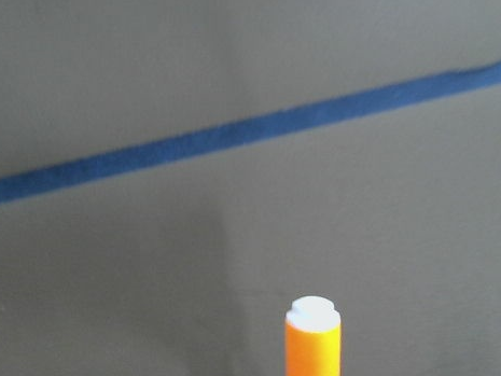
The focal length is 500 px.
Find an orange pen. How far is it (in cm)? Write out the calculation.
Position in the image: (312, 319)
Edge pixels: (286, 366), (339, 366)
Size in pixels = 339 − 286 = 53 px
Real size ≈ 1.6 cm
Distance = focal length × real size ÷ size in pixels = 500 × 1.6 ÷ 53 = 15.1 cm
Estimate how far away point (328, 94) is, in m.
0.20
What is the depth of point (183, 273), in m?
0.20
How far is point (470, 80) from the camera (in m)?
0.21
